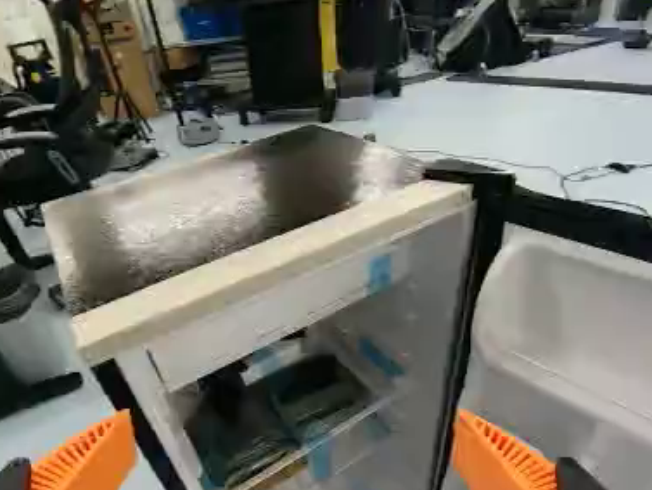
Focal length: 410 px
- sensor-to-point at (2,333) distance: 1.15m
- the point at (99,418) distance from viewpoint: 1.15m
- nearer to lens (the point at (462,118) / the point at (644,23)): The point at (462,118)
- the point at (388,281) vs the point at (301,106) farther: The point at (301,106)
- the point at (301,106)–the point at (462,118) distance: 1.42m
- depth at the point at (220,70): 4.65m
